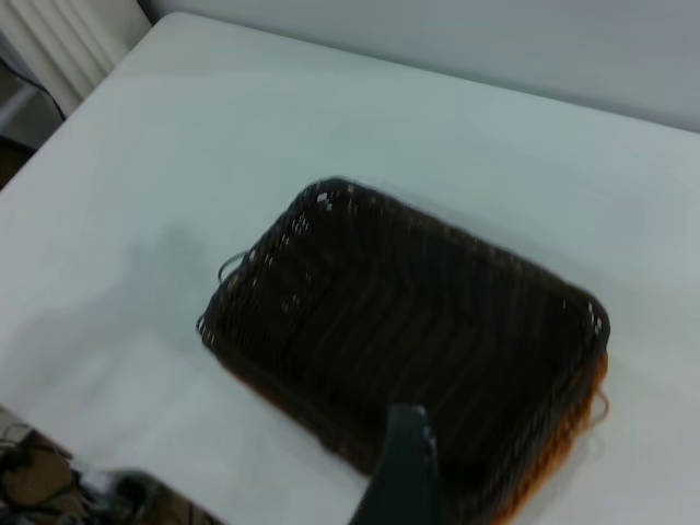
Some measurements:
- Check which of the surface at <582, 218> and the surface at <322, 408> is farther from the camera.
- That's the surface at <582, 218>.
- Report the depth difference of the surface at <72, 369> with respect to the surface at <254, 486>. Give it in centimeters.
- Around 11.5 cm deeper.
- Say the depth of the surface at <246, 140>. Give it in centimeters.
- Looks like 83.4 cm.
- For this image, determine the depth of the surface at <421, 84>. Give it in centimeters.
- I'd say 80.8 cm.
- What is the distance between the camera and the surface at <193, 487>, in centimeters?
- I'd say 62.3 cm.
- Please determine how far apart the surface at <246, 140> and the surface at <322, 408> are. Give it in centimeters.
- roughly 40.8 cm
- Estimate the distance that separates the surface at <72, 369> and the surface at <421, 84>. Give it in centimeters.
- About 51.6 cm.
